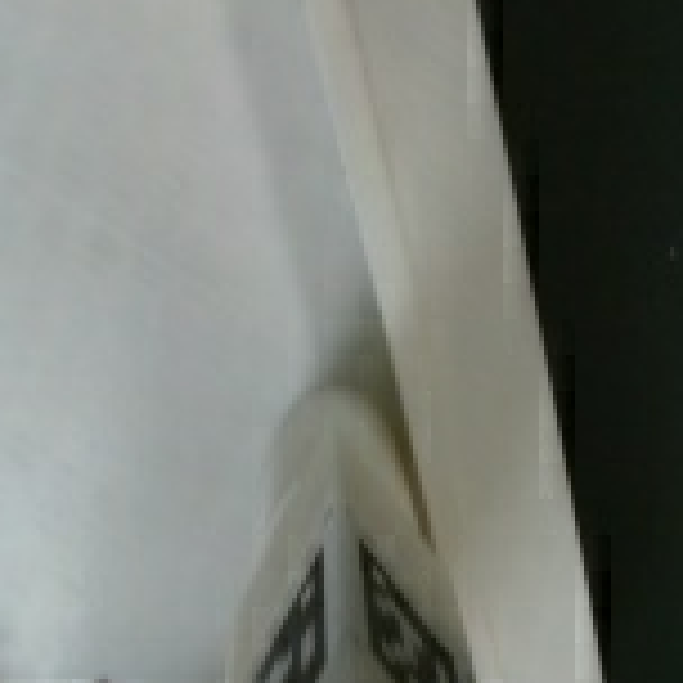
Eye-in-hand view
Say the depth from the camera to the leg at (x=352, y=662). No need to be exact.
9 centimeters
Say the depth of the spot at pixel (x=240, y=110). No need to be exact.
15 centimeters
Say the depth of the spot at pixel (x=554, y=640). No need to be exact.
15 centimeters
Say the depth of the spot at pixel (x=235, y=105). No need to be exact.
15 centimeters
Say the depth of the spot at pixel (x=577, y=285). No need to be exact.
16 centimeters
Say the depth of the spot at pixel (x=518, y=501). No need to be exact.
14 centimeters
